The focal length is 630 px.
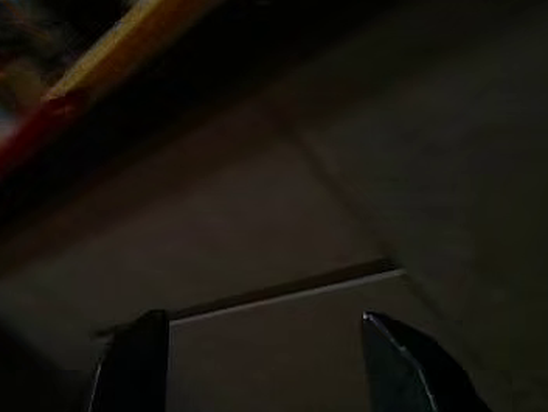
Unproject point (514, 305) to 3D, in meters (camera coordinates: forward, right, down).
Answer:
(0.492, 0.182, 0.076)

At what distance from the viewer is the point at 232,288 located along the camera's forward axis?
61.7 centimetres

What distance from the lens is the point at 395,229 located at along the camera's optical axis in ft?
1.581

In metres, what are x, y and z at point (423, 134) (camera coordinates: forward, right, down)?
(0.414, 0.094, -0.045)

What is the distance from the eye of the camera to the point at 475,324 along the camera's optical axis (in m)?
0.523

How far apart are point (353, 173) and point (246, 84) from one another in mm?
99

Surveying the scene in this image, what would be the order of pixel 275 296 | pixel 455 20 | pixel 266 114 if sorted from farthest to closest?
pixel 275 296
pixel 266 114
pixel 455 20

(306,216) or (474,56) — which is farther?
(306,216)

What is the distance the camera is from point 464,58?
36.7 centimetres

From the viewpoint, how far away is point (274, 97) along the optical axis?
1.428 feet

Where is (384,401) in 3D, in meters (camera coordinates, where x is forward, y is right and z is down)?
(0.098, 0.017, 0.030)

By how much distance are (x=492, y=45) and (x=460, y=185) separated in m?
0.105

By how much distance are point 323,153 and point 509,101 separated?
12.8cm

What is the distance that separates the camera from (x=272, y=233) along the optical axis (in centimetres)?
53.6

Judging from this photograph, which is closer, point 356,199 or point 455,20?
point 455,20

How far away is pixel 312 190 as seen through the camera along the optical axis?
0.484 metres

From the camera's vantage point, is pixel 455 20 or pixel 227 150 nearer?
pixel 455 20

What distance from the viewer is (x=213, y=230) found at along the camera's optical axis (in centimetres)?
56.5

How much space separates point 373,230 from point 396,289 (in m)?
0.067

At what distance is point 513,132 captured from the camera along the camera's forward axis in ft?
1.282

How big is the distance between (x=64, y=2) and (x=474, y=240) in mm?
716

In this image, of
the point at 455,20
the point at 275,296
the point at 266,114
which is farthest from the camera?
the point at 275,296

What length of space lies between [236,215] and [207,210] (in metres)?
0.028
